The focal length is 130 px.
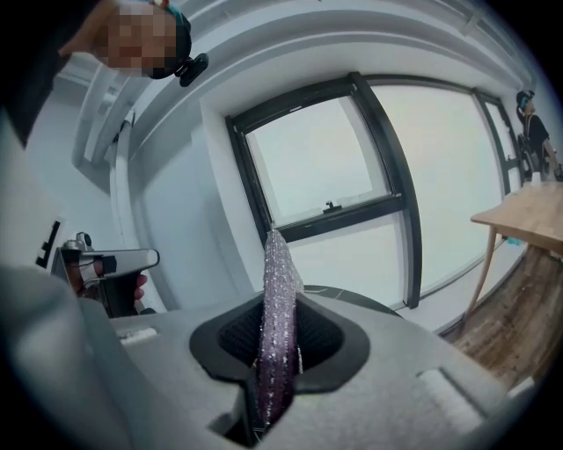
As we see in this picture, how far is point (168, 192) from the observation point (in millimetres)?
627

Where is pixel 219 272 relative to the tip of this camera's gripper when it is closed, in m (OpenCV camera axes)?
(-0.320, 0.188, 0.510)

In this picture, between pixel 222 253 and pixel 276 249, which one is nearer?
pixel 276 249

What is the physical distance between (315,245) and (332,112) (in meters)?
0.881

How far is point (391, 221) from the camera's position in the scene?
693 millimetres

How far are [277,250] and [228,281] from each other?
63.7cm

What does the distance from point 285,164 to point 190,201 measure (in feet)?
1.955

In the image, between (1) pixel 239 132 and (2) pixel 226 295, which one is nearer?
(2) pixel 226 295

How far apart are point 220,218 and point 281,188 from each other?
0.444 m

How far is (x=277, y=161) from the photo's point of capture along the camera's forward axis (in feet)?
2.646

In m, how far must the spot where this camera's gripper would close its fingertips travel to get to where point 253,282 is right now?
0.548

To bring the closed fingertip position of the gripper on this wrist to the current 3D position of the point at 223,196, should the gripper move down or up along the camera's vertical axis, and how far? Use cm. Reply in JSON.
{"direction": "up", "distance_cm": 18.2}

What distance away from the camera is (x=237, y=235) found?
58.2 cm

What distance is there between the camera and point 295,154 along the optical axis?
77.4 cm

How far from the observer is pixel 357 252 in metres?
0.781

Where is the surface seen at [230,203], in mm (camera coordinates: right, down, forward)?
(-253, -102, 595)

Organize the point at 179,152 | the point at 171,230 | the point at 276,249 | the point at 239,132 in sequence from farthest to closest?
the point at 239,132, the point at 171,230, the point at 179,152, the point at 276,249

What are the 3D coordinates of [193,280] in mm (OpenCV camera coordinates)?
(-554, 343, 683)

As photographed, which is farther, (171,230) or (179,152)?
(171,230)

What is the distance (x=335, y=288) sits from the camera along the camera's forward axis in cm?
42.2

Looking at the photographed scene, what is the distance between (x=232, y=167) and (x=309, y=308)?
31.35 inches

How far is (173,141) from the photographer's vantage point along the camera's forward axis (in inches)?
22.49

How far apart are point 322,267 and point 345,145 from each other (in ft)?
2.636

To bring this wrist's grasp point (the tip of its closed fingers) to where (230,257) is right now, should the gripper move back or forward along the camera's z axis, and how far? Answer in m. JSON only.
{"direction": "forward", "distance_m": 0.466}

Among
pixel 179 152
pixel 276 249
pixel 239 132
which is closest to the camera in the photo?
pixel 276 249

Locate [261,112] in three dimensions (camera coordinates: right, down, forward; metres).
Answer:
(-0.141, -0.730, 0.701)

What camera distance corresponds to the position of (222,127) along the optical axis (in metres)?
0.669
